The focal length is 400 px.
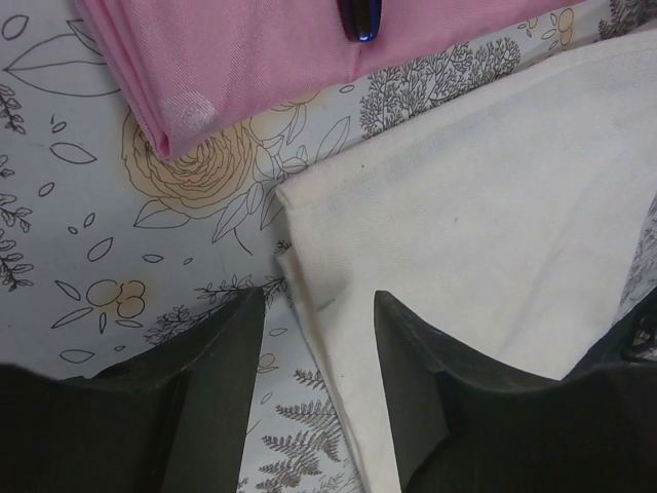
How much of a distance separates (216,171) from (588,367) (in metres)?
0.479

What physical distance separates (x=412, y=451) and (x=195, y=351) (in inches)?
2.01

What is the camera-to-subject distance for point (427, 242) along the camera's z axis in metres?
0.194

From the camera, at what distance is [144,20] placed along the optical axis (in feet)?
0.274

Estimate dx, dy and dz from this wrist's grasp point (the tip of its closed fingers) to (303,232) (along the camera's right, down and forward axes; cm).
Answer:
(-0.5, -2.5, 0.1)

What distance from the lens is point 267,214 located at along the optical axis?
140 mm

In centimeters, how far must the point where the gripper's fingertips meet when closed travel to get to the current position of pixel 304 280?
1.4

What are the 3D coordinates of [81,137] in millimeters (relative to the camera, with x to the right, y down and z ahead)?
(-61, -29, 102)

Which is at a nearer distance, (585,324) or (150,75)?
(150,75)

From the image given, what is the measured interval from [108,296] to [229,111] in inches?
2.64

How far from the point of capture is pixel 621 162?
245mm

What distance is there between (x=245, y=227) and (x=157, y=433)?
0.287 feet

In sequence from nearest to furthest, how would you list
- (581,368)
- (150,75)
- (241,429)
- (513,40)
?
(150,75) < (241,429) < (513,40) < (581,368)

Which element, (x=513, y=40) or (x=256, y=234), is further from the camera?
(x=513, y=40)

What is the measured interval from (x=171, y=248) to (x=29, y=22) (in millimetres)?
65

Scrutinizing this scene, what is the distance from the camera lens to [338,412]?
21.2 cm

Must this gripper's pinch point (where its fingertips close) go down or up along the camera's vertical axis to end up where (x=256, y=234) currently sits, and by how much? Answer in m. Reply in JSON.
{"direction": "up", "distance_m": 0.023}

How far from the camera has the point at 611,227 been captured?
0.269 meters

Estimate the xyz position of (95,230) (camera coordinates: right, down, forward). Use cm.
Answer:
(-6.3, -0.6, 11.2)

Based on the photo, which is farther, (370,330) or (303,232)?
(370,330)

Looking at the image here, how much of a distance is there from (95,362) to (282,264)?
70 millimetres

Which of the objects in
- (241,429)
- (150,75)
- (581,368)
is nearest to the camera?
(150,75)

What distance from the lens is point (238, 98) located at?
105 millimetres

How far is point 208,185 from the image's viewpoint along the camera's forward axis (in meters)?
0.125

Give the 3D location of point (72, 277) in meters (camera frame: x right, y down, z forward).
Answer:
(-0.071, 0.008, 0.114)

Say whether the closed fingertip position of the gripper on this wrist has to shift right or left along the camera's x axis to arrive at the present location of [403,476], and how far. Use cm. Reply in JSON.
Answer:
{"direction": "right", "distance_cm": 2.1}

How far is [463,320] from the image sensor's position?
0.239 metres
